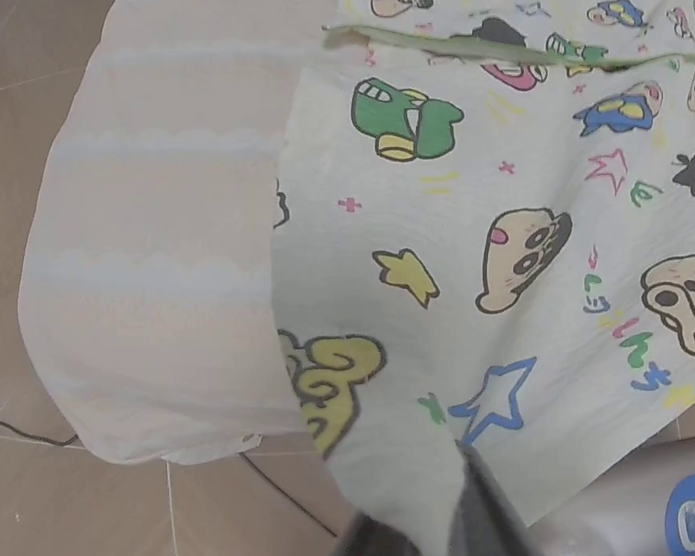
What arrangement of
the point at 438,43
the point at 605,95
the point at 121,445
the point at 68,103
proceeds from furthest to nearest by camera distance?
1. the point at 68,103
2. the point at 121,445
3. the point at 438,43
4. the point at 605,95

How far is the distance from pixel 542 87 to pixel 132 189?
0.22 m

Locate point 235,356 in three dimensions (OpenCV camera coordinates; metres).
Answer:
(-0.055, 0.038, 0.202)

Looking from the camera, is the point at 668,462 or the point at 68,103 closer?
the point at 668,462

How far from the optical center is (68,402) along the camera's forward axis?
10.09 inches

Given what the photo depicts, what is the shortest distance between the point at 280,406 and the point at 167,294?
0.08 m

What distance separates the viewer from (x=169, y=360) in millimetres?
208

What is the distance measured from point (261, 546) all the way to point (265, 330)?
503 mm

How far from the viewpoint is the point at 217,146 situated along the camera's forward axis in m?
0.22

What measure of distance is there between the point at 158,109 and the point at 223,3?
104mm

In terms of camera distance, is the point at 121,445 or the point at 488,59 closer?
the point at 488,59

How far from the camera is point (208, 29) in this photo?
0.838 ft

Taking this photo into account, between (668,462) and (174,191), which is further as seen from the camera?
(668,462)

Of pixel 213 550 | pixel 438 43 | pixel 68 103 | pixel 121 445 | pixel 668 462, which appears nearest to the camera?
pixel 438 43

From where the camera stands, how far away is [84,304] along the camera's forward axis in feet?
0.69

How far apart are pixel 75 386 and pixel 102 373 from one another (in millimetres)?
35

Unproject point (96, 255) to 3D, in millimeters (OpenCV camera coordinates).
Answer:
(-135, -9, 209)

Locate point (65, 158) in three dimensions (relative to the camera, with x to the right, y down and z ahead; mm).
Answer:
(-179, -68, 231)

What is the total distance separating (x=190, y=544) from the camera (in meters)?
0.55

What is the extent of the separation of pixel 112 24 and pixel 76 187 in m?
0.15

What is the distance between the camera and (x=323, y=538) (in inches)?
21.16

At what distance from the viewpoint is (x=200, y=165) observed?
217 mm

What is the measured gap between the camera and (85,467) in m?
0.59
